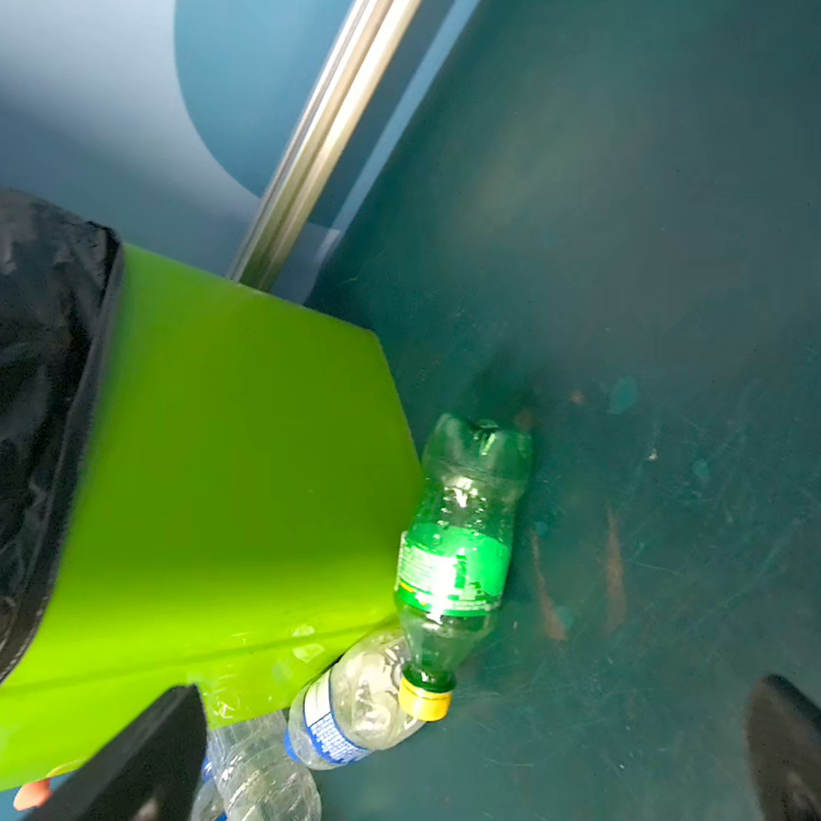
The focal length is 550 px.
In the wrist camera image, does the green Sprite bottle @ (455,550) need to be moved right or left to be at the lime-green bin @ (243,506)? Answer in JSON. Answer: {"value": "left"}
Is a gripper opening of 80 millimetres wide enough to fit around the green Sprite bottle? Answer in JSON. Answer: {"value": true}
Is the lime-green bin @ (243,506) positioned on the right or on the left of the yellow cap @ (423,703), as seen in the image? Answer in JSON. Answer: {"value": "left"}
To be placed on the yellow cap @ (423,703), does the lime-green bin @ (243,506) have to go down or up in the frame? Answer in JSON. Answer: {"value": "down"}
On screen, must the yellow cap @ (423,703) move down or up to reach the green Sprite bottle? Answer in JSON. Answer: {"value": "up"}
